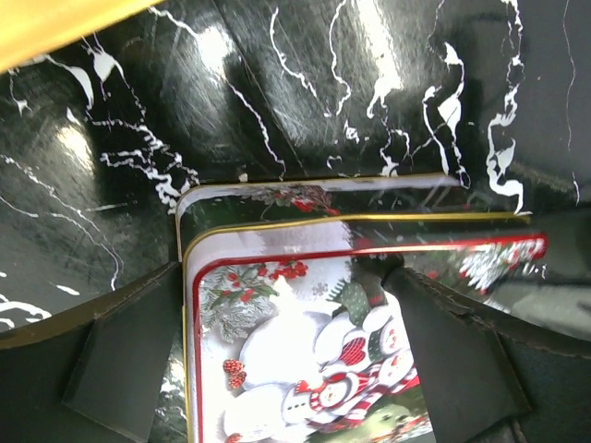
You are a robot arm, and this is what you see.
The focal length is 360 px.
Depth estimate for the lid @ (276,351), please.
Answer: 6.0 inches.
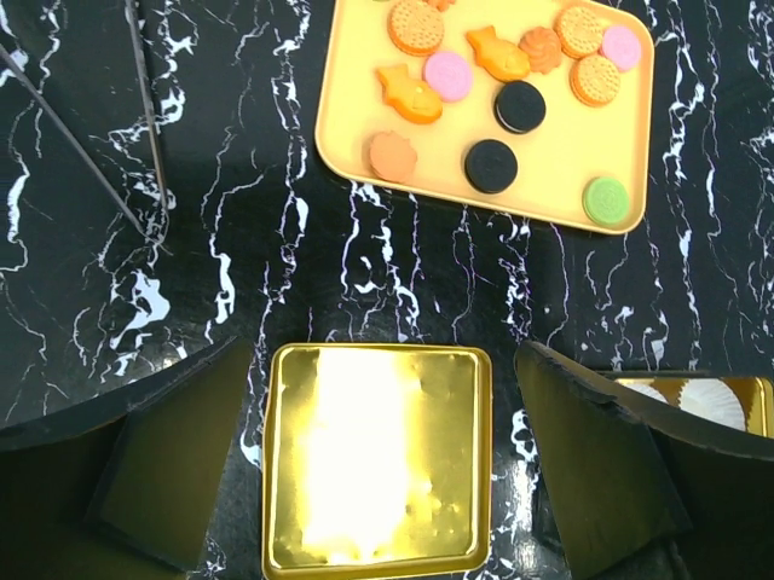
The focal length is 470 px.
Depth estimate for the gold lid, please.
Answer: 14.5 inches.
